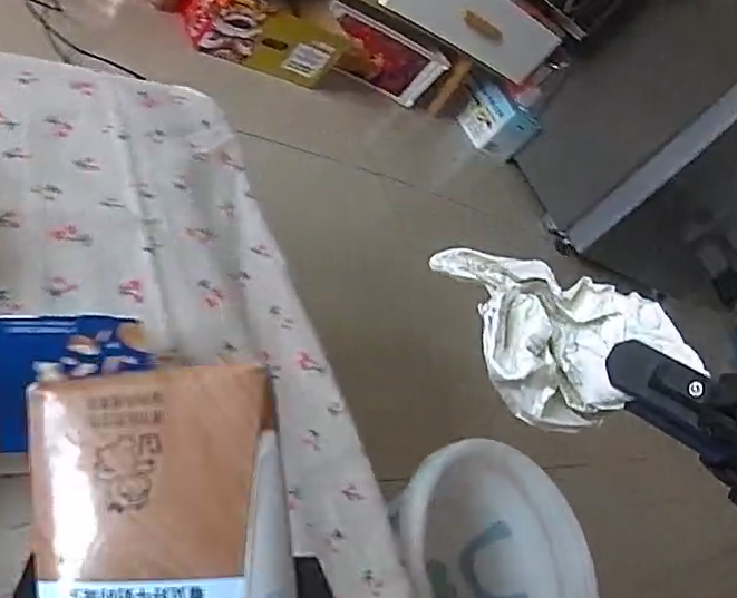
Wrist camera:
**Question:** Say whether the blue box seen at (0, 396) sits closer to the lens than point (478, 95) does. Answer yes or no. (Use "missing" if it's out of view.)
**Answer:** yes

